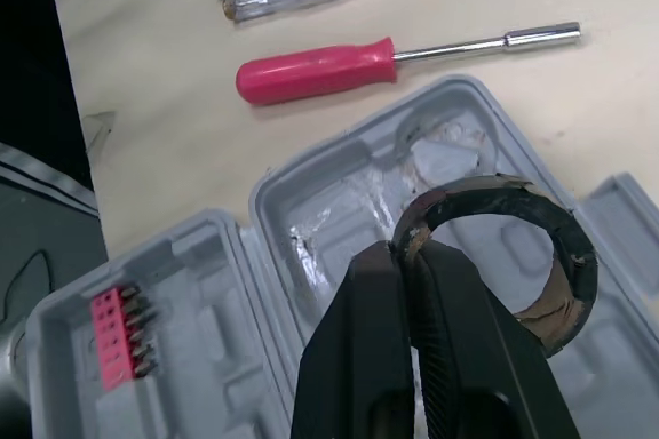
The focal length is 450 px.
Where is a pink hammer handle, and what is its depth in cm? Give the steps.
Pixel: (271, 80)
Endpoints: (236, 87), (393, 58)
Size in the image = sqrt((393 - 236)^2 + (87 - 58)^2) = 160 px
Physical size: about 8.8 cm
Depth = focal length * physical size / size in the image = 450 * 8.8 / 160 = 24.8 cm
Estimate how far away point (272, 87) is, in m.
0.246
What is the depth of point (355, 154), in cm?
22.3
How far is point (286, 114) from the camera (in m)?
0.257
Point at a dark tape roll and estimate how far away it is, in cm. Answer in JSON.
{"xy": [556, 317], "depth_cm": 8.8}
